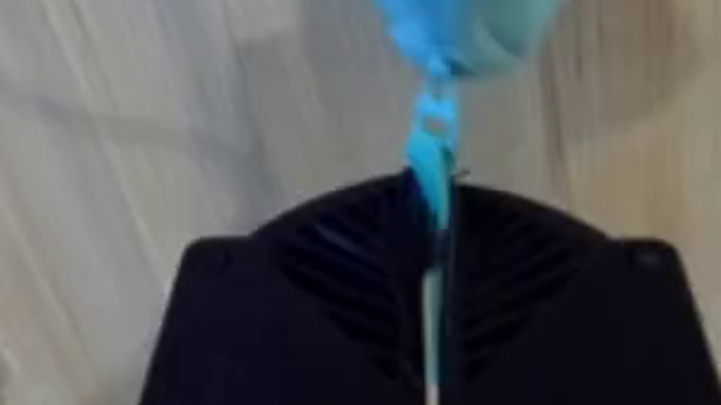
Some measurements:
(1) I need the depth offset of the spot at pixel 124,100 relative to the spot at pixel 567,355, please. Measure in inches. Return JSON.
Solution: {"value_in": 6.3}
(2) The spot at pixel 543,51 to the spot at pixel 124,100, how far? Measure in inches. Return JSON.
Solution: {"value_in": 5.4}
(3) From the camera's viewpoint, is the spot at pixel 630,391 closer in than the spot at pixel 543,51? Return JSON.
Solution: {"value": true}
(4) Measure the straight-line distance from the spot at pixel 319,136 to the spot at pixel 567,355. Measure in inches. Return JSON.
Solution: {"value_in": 7.1}
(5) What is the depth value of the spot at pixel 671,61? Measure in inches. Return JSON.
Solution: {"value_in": 11.2}
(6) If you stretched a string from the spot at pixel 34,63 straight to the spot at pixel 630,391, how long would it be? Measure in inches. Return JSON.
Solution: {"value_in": 8.9}
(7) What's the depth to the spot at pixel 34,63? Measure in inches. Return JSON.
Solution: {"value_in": 11.2}
